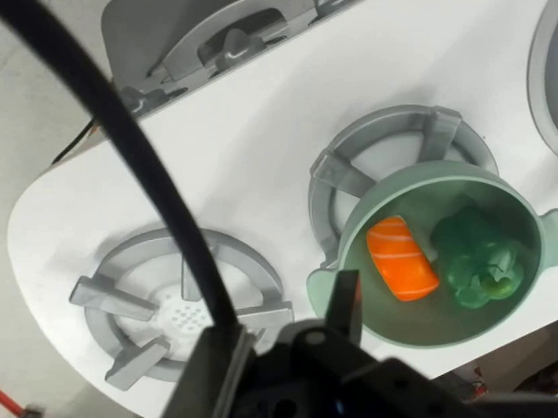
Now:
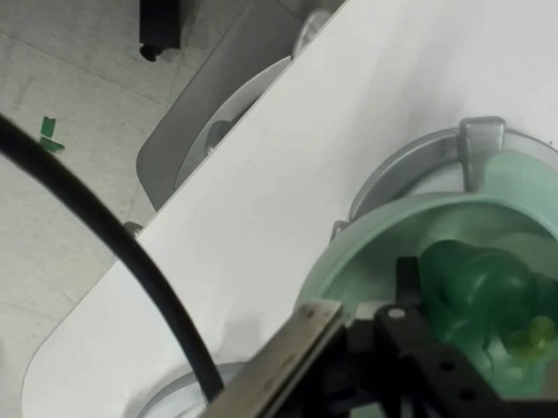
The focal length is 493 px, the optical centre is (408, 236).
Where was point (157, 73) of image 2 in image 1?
out of view
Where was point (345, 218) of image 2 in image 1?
[330, 149]
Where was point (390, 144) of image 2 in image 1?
[375, 103]
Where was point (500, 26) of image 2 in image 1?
[477, 47]
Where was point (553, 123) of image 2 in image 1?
[489, 125]
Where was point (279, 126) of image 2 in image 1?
[299, 64]
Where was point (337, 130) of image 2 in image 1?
[341, 81]
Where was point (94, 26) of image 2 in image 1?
out of view
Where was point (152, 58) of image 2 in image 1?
out of view
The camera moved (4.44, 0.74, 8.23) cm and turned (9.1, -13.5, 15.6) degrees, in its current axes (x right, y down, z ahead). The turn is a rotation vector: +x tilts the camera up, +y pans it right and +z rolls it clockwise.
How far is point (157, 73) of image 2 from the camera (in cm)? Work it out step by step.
Match in image 1: out of view, so can't triangulate
Depth: about 103.7 cm
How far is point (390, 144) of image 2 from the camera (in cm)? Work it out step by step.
Match in image 1: (375, 103)
Lens distortion: small
Corrected for the turn = (375, 103) rotated by (-9.1, 13.5, -15.6) degrees = (467, 181)
Disparity in x = 467 - 390 = 77 px
Pixels from centre = 467 - 408 = 59 px
Depth = (focal length * move right - pixels from centre * move ahead) / disparity = (493 * 4.44 - 59 * 8.23) / 77 = (2188.92 - 485.57) / 77 = 1703.35 / 77 = 22.1 cm
